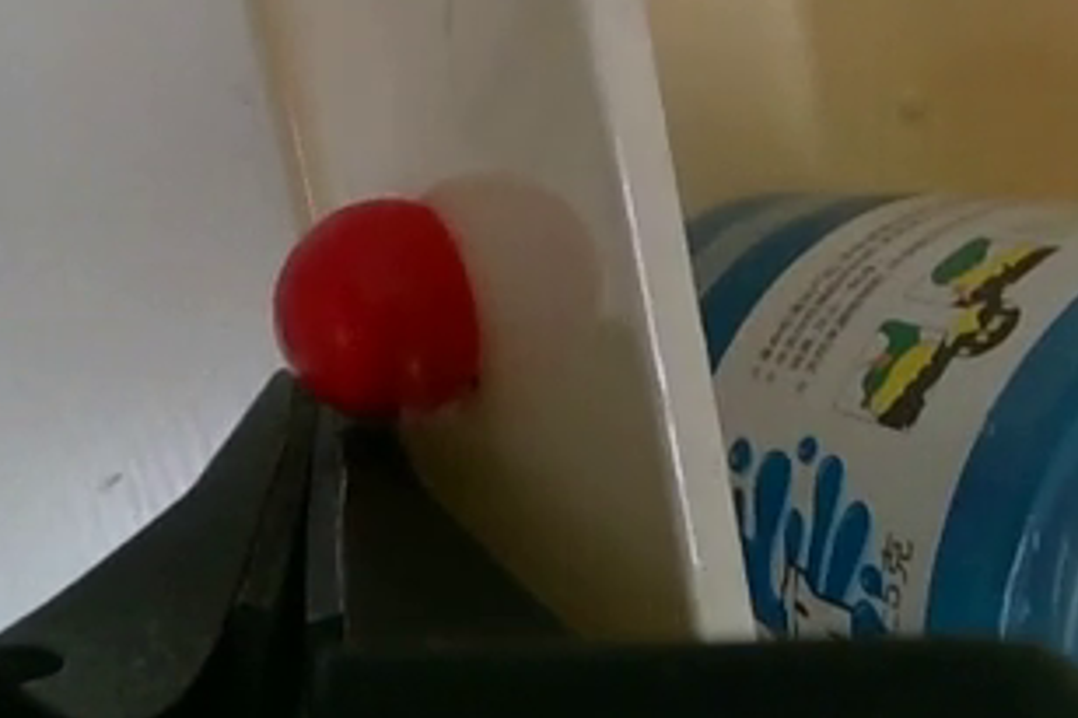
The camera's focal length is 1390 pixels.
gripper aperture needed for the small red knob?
18 mm
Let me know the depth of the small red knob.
115 mm
